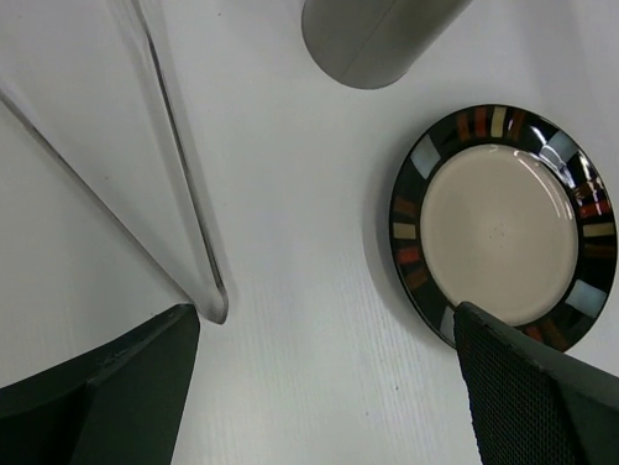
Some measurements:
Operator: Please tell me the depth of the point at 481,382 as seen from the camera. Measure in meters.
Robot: 0.122 m.
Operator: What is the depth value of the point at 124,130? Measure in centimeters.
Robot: 36.1 cm.
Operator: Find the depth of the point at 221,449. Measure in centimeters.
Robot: 34.4 cm.
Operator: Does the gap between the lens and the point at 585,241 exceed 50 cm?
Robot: No.
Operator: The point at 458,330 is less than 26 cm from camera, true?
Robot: Yes.
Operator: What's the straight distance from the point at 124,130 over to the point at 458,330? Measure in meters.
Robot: 0.302 m.
